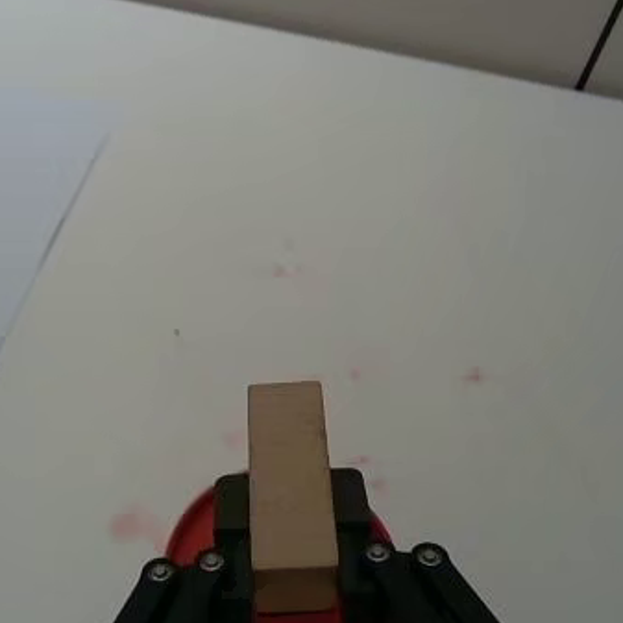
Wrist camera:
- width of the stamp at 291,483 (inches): 0.7
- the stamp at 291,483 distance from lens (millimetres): 157
